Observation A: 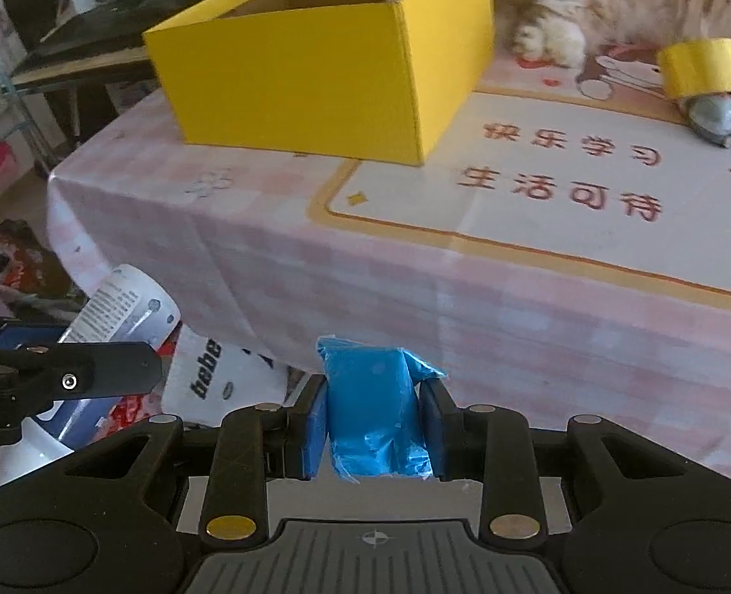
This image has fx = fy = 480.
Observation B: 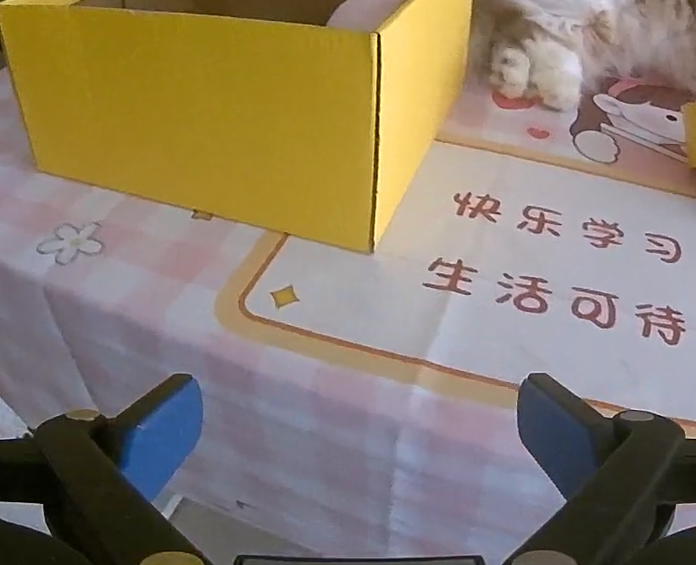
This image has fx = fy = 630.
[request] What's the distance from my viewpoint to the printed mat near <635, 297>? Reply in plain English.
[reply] About 29.9cm.
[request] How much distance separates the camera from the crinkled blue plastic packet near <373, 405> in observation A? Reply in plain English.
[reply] That's 12.8cm.
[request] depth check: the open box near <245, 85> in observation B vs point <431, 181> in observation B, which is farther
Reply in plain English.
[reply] Point <431, 181> in observation B is further.
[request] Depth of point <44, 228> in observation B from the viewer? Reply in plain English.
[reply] 33.5cm from the camera.
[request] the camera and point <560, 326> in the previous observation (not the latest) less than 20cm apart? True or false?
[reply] False
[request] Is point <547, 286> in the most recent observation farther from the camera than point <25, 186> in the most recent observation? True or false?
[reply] False
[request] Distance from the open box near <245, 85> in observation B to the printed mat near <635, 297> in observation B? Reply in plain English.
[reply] It comes to 21.7cm.
